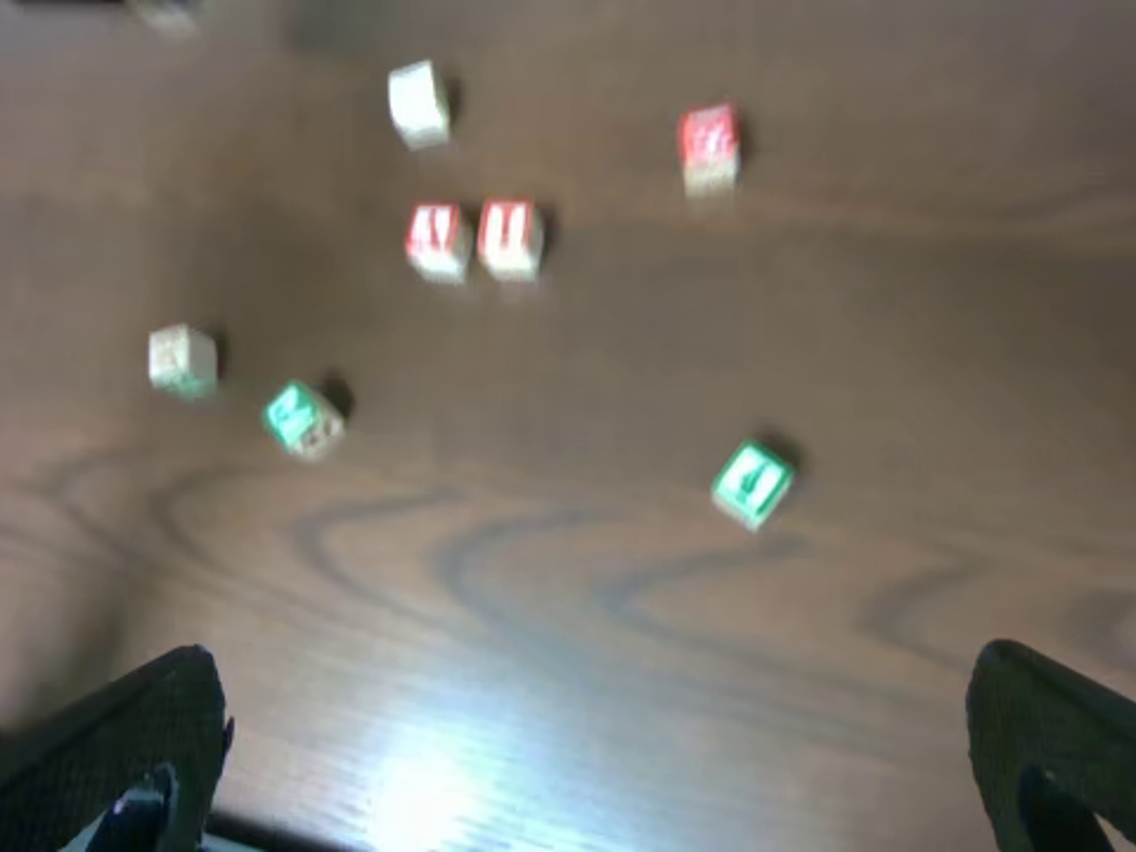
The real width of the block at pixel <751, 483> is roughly 3 cm.
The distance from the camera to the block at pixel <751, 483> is 38 cm.
